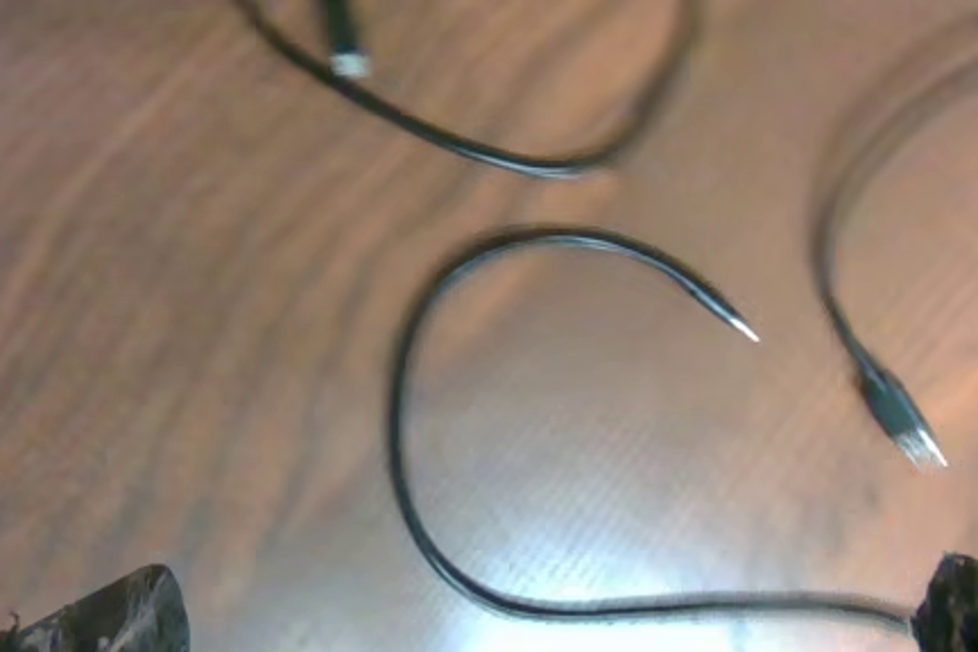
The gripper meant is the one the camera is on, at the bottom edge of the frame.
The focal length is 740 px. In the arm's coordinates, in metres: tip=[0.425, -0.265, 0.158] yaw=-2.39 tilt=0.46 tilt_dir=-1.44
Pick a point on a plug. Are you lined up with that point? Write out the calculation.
Plug: at (899, 419)
Where the gripper would land: (409, 448)
Offset right in the image ≈ 0.204 m
Offset up in the image ≈ 0.004 m
Image right, in the arm's axes = (cos(yaw), sin(yaw)) = (cos(-2.39), sin(-2.39)) = (-0.731, -0.683)
Image up, in the arm's axes = (-sin(yaw), cos(yaw)) = (0.683, -0.731)
Move = offset right * image right + offset up * image up = 0.204 * (-0.731, -0.683) + 0.004 * (0.683, -0.731) = (-0.146, -0.142) m
New position = tip + move = (0.425, -0.265) + (-0.146, -0.142) = (0.279, -0.407) m
Distance to move = sqrt((-0.146)^2 + (-0.142)^2) = 0.204 m
Lined up (within 0.02 m)? 0.204 >= 0.02, so no
